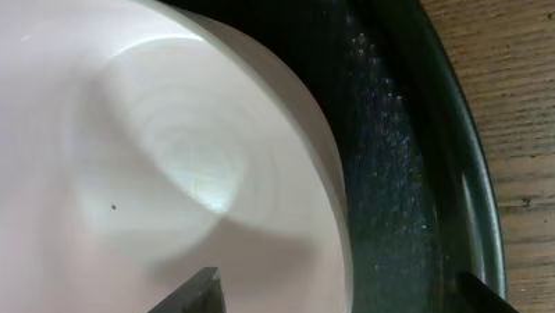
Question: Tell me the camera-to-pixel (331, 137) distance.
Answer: 128 mm

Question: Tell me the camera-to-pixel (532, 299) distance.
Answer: 135 mm

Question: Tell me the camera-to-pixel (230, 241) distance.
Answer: 156 mm

